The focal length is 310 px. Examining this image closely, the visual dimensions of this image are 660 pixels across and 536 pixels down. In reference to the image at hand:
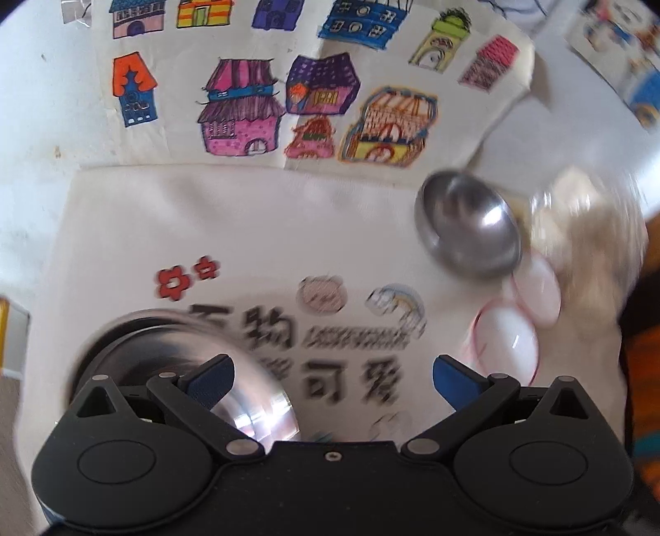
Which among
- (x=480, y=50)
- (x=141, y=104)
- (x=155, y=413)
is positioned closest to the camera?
(x=155, y=413)

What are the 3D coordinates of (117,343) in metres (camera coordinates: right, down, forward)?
(-0.146, 0.040, 0.170)

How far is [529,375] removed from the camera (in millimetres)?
237

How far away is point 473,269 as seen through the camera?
0.25 metres

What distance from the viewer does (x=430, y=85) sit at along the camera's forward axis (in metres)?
0.21

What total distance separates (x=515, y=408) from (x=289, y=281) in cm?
20.0

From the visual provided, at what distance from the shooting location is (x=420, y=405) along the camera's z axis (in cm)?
23.7

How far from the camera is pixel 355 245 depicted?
281mm

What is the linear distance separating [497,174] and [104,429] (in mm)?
407

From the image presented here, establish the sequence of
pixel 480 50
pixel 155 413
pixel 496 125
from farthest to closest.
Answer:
pixel 496 125, pixel 480 50, pixel 155 413

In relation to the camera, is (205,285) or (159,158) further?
(159,158)

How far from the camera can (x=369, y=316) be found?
10.14 inches

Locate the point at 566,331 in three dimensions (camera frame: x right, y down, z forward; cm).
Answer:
(30.3, 6.1, 31.3)

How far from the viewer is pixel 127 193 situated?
9.48 inches

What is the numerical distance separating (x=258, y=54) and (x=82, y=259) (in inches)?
8.94

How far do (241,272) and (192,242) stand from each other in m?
0.05

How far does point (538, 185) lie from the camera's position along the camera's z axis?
332 millimetres

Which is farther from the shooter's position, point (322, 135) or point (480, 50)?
point (322, 135)

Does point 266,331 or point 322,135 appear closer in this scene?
point 266,331

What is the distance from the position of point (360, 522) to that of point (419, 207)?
0.841ft

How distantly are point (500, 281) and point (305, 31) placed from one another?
31.2cm

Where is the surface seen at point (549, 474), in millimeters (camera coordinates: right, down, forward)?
(44, 39, 42)

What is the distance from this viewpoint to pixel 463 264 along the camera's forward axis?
0.25 metres
